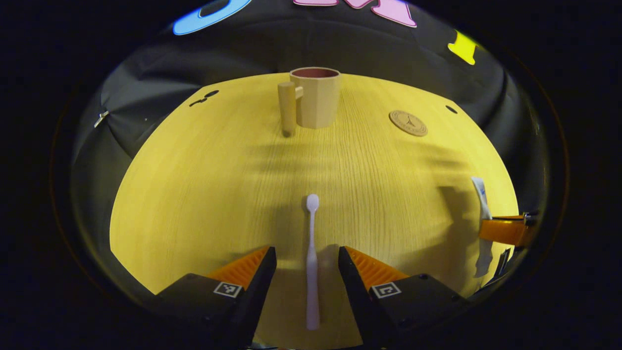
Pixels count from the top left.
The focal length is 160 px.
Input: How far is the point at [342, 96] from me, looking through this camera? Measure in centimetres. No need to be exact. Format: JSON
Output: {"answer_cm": 32}
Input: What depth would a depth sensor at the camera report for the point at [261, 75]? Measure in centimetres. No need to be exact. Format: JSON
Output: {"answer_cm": 43}
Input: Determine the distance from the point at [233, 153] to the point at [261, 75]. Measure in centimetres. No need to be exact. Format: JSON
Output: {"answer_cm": 42}
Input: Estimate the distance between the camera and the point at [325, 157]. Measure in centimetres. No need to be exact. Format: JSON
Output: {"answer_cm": 21}
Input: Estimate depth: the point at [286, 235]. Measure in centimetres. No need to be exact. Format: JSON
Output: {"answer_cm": 15}
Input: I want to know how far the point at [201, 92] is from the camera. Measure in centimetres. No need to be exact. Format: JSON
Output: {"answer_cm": 40}
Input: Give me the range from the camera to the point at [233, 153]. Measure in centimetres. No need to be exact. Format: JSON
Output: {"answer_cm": 22}
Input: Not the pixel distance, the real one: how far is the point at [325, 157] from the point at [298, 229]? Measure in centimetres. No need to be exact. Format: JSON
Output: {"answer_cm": 11}
